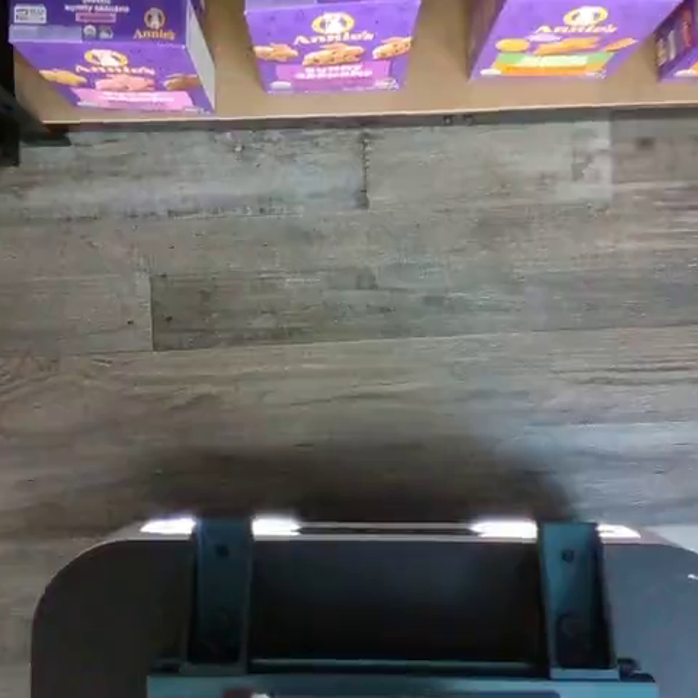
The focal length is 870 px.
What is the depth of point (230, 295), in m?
0.948
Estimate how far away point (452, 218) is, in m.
0.949
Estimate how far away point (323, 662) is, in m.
0.568
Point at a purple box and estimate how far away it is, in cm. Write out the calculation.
Position in the image: (114, 54)
Edges: (25, 55), (210, 55)
Span in pixels = 210 - 25 = 185 px
True span: about 16.0 cm
Depth = focal length * true span / span in pixels = 870 * 16.0 / 185 = 75.2 cm
